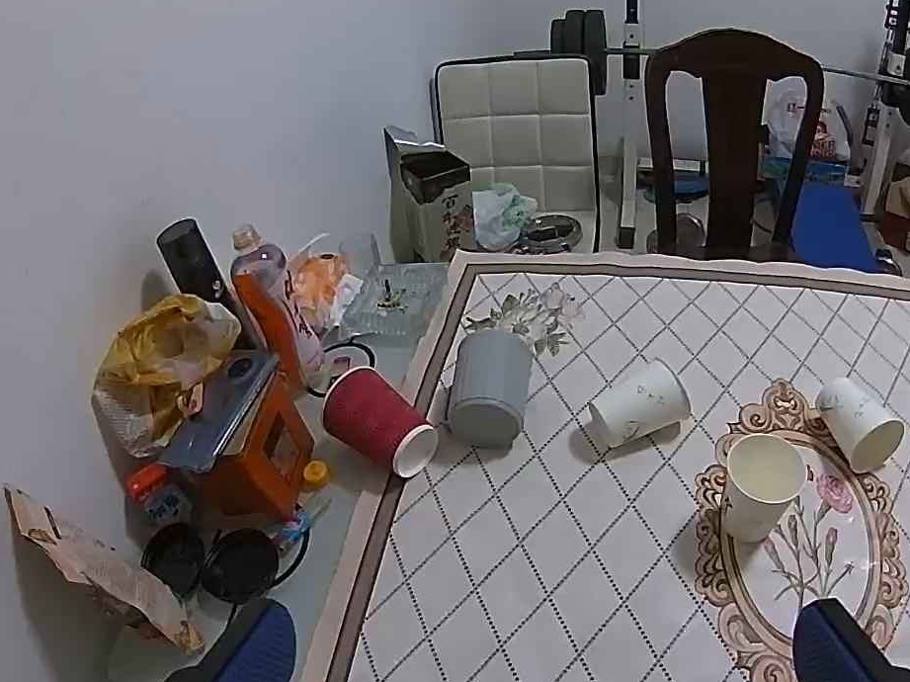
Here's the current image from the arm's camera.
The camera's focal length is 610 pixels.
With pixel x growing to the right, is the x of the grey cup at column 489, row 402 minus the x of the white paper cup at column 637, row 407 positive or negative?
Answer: negative
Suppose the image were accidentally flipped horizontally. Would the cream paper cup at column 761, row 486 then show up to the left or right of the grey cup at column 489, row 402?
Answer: left
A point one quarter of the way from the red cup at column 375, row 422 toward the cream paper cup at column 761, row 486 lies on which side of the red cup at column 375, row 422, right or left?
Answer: right
